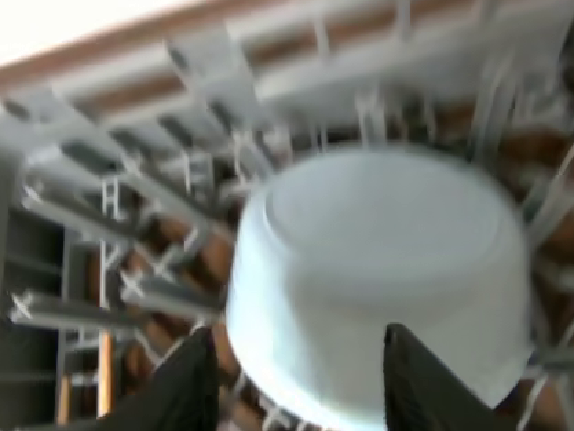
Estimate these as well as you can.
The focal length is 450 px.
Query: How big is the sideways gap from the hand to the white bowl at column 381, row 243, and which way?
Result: The lateral shift required before the jaws line up with the white bowl at column 381, row 243 is 2.8 cm to the right.
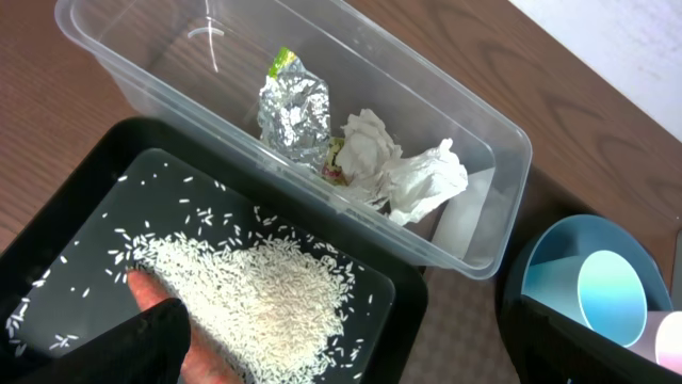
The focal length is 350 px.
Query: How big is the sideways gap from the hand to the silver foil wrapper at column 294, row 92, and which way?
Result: The lateral shift required before the jaws line up with the silver foil wrapper at column 294, row 92 is 4.0 cm to the left.
